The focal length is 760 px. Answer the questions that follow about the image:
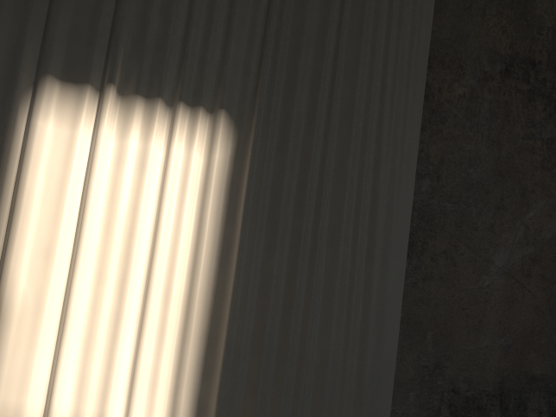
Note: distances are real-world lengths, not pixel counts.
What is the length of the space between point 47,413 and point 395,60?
15.3 feet

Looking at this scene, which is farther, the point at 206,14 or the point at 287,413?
the point at 206,14

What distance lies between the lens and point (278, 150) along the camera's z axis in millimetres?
7309

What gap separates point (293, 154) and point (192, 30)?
1487mm

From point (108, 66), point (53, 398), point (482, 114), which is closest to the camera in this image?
point (53, 398)

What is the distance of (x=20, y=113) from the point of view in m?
7.05

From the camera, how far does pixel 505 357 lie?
7.23 m

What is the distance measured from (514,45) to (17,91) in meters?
4.95

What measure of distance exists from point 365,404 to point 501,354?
4.97 feet

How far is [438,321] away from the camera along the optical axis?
723 cm

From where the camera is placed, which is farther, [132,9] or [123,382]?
[132,9]

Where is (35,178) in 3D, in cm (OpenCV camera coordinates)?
(-213, -25, 687)

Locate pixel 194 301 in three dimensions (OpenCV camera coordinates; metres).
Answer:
(-0.74, 0.83, 6.74)

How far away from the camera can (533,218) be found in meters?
7.67

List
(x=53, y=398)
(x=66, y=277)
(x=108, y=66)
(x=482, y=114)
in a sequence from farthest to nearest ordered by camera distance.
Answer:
(x=482, y=114) > (x=108, y=66) > (x=66, y=277) > (x=53, y=398)

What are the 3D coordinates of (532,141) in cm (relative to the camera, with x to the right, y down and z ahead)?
(262, -69, 789)

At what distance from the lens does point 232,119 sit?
733 cm

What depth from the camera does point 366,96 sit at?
7.57 m

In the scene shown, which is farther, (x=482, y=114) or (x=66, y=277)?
(x=482, y=114)

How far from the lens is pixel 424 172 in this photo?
25.0 ft

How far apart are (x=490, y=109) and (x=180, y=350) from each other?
13.1 ft

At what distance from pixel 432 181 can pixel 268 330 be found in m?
2.27

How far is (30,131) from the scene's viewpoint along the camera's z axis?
22.8 ft
